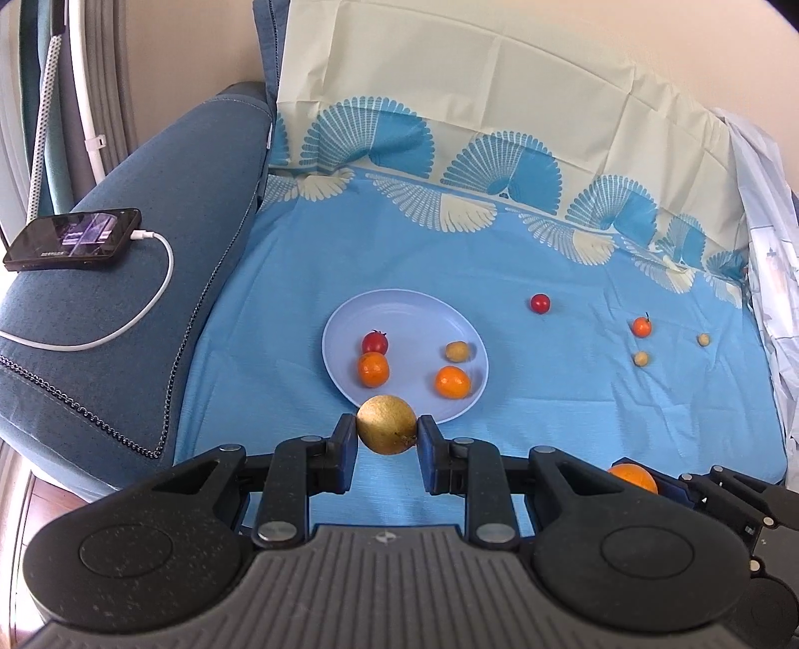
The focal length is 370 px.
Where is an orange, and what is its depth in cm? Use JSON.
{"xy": [453, 384], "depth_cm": 40.2}
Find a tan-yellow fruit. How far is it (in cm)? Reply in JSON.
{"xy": [387, 420], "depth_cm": 13.4}
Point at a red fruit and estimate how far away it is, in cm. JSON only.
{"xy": [375, 341], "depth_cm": 42.2}
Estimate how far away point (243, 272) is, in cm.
45.7
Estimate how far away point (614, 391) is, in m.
0.461
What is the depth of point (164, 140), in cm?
40.9
